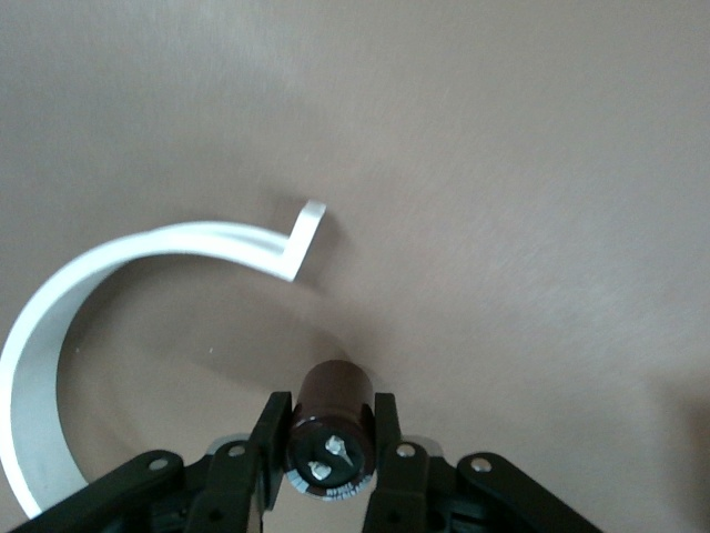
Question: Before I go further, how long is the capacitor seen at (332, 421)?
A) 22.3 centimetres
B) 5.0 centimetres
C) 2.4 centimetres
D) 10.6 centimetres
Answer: B

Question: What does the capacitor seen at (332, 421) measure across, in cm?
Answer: 2.5 centimetres

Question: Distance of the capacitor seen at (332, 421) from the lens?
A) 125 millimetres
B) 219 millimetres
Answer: A

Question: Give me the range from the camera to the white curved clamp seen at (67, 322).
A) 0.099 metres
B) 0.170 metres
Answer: B

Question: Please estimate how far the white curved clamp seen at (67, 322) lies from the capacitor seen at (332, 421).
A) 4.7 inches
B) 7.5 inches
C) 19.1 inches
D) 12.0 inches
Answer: A

